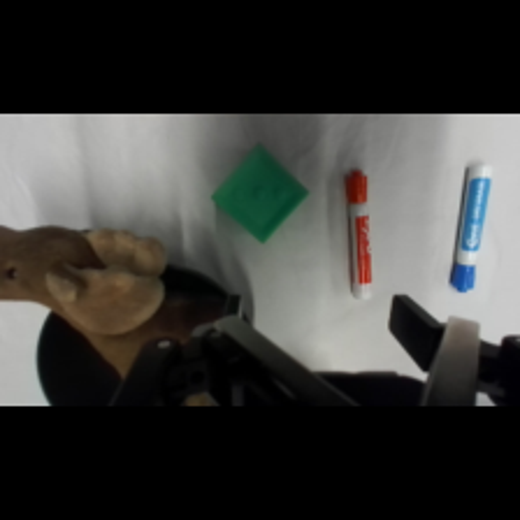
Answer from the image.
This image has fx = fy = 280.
Seen from the wrist camera, is moving the red pen at pixel column 356, row 184 toward the blue pen at pixel column 479, row 177 a move to the right or to the left? right
State whether the green block at pixel column 261, row 193 lies to the right or left of the blue pen at pixel column 479, row 177 as seen in the image. left
Does the green block at pixel column 261, row 193 measure wider than 5 inches? Nope.
